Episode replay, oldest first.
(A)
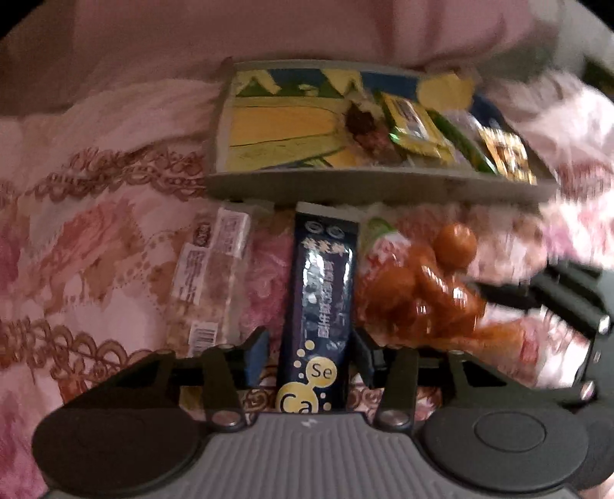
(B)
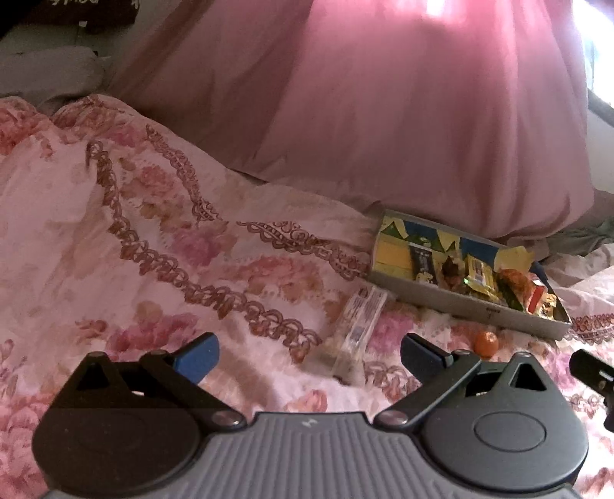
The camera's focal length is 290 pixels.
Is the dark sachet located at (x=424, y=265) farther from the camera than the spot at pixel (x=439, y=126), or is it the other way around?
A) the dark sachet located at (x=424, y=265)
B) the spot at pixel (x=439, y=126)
B
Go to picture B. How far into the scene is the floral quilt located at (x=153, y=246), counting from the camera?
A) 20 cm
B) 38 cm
B
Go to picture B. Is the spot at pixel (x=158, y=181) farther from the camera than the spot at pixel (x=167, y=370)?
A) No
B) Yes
B
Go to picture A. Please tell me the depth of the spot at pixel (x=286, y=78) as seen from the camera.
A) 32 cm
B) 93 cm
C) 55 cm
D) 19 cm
A
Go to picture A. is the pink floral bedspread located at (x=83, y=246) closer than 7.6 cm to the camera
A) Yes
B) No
B
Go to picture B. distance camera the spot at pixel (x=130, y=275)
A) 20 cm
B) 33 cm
B
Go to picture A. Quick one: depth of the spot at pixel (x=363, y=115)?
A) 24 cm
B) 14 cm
A
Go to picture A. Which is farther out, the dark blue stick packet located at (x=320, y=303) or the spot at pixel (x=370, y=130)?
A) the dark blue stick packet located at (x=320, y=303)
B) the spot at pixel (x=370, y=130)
B
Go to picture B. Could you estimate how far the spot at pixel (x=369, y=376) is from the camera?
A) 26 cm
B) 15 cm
A
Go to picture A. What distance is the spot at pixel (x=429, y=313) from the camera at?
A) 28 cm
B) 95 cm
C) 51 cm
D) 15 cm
D
